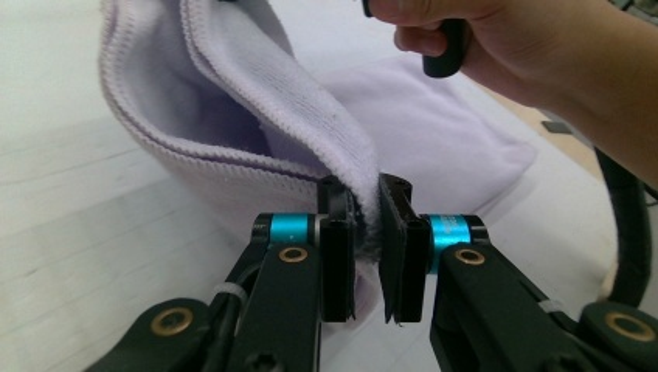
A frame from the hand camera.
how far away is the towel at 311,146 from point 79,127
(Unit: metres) ~0.201m
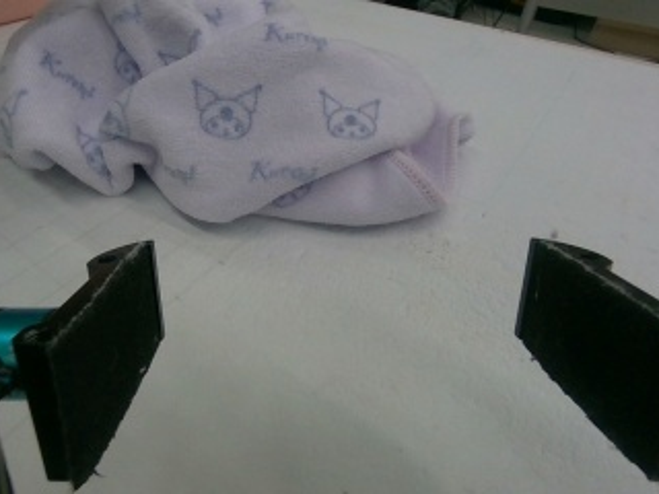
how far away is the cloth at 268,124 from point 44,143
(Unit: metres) ~0.104m
